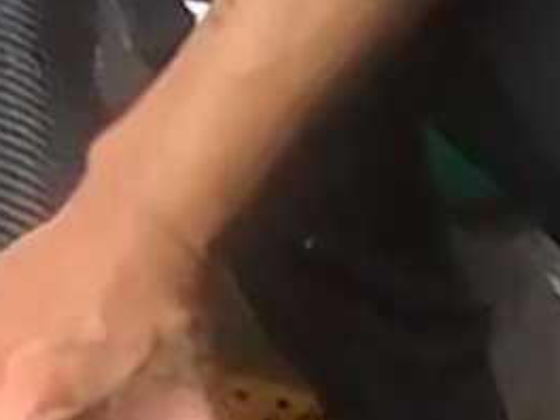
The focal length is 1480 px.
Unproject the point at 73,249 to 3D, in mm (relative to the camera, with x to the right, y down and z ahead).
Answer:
(-66, 13, 471)

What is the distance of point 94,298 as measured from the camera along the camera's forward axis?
455 millimetres

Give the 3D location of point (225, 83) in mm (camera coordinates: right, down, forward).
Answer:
(-17, -40, 471)

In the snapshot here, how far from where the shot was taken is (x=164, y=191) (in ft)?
1.545

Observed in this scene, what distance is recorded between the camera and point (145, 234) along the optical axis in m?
0.468

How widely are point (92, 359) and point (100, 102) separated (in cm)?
17.0

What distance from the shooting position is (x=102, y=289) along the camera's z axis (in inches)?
18.01

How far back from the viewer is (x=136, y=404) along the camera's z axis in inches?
17.53

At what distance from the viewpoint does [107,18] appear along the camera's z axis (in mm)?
606

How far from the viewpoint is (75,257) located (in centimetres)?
46.9

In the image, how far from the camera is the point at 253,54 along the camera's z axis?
0.470m

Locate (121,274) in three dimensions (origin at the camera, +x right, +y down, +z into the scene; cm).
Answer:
(-4.9, 2.0, 46.0)

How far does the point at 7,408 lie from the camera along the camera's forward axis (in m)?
0.427

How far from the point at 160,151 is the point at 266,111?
0.036 meters
